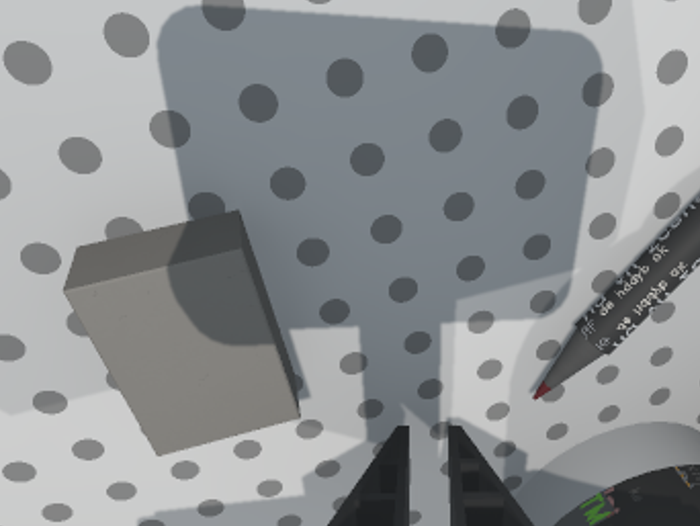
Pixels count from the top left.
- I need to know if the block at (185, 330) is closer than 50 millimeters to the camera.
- No.
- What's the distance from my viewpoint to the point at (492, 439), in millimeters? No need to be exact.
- Estimated at 153 millimeters.
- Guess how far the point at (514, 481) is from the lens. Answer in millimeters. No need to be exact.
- About 163 millimeters.
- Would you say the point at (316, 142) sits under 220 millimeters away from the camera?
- Yes.
